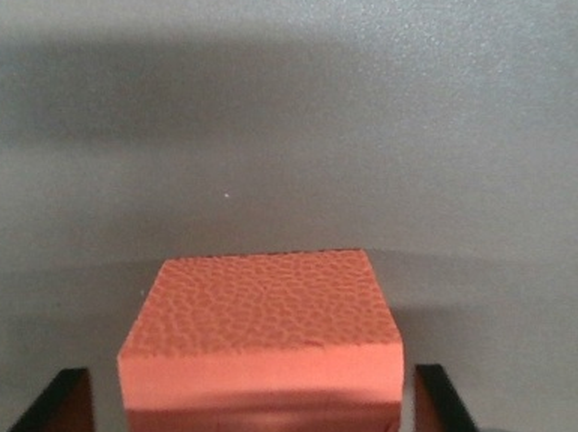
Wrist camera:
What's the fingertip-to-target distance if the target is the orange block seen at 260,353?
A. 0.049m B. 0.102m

A

